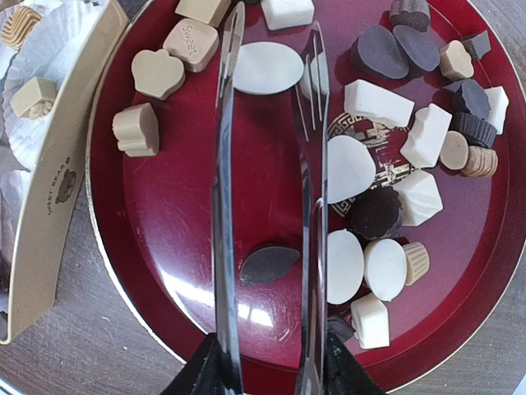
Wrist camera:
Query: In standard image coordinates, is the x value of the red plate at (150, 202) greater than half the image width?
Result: No
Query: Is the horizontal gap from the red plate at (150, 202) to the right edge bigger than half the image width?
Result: Yes
